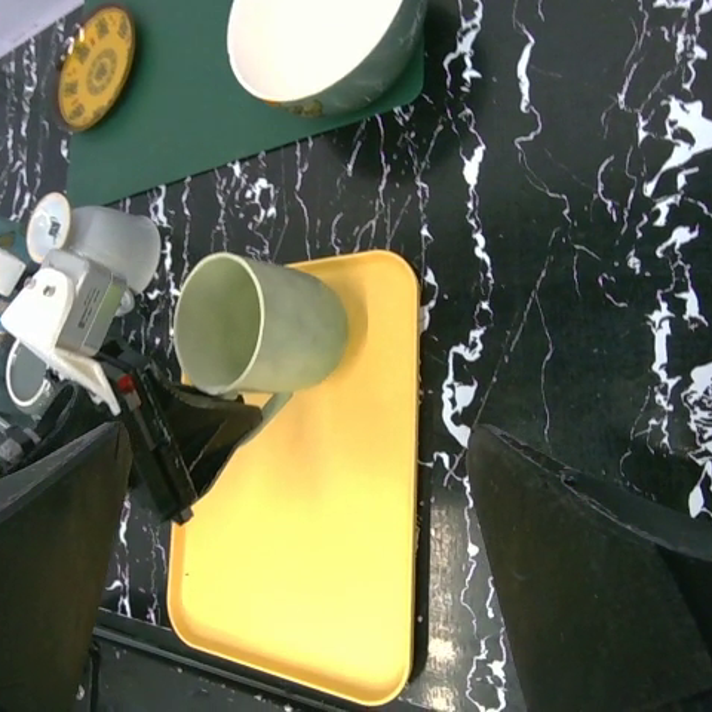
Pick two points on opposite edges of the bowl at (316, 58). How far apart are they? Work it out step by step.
Real size ≈ 13.4 cm
Opposite edges: (229, 58), (408, 58)
Size in pixels = 408 - 229 = 179 px
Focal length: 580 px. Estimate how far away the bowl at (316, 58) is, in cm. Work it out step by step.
Distance = focal length × real size / size in pixels = 580 × 13.4 / 179 = 43.4 cm
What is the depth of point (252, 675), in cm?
44.6
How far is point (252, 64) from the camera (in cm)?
43.4
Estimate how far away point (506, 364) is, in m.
0.366
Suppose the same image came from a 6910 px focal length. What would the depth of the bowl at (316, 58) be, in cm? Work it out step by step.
Distance = focal length × real size / size in pixels = 6910 × 13.4 / 179 = 517.3 cm
